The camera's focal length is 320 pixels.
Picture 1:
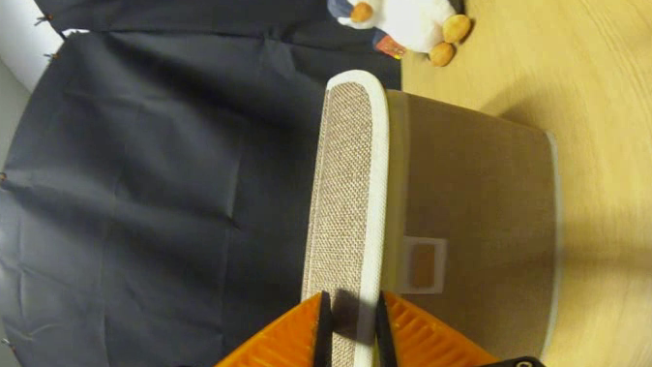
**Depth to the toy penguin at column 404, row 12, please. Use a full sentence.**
Measured from the camera, the toy penguin at column 404, row 12 is 0.41 m away.

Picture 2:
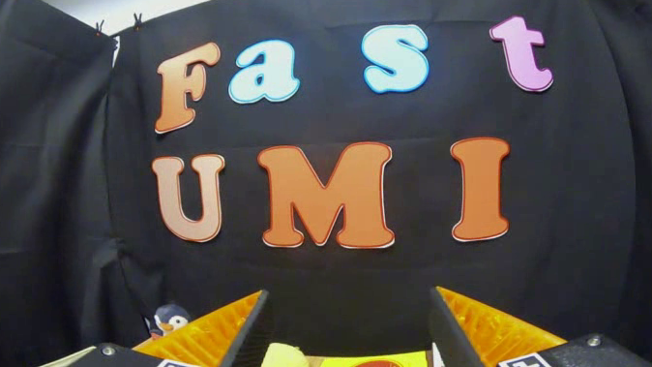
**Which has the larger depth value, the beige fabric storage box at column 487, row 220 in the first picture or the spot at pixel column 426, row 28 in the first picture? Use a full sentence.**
Given the beige fabric storage box at column 487, row 220 in the first picture and the spot at pixel column 426, row 28 in the first picture, the farther one from the lens is the spot at pixel column 426, row 28 in the first picture.

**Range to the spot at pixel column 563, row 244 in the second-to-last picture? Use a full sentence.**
The spot at pixel column 563, row 244 in the second-to-last picture has a depth from the camera of 0.22 m.

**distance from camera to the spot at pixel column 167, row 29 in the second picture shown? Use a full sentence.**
By my estimate, the spot at pixel column 167, row 29 in the second picture shown is 1.07 m from the camera.

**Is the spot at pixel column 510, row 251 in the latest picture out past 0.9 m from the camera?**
No

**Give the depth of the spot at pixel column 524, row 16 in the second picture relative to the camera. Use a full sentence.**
The range from the camera to the spot at pixel column 524, row 16 in the second picture is 0.69 m.

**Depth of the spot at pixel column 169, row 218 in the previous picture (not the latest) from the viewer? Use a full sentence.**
The spot at pixel column 169, row 218 in the previous picture (not the latest) appears at a camera distance of 0.86 m.

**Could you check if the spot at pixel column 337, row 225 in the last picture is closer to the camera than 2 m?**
Yes

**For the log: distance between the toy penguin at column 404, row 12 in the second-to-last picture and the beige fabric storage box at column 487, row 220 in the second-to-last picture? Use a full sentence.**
The 3D distance between the toy penguin at column 404, row 12 in the second-to-last picture and the beige fabric storage box at column 487, row 220 in the second-to-last picture comes to 0.39 m.

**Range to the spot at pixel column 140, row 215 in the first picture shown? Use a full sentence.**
In camera coordinates, the spot at pixel column 140, row 215 in the first picture shown has a depth of 0.85 m.

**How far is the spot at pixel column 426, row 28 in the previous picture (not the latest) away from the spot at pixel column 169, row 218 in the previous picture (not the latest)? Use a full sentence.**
As the crow flies, the spot at pixel column 426, row 28 in the previous picture (not the latest) to the spot at pixel column 169, row 218 in the previous picture (not the latest) is 0.86 m.

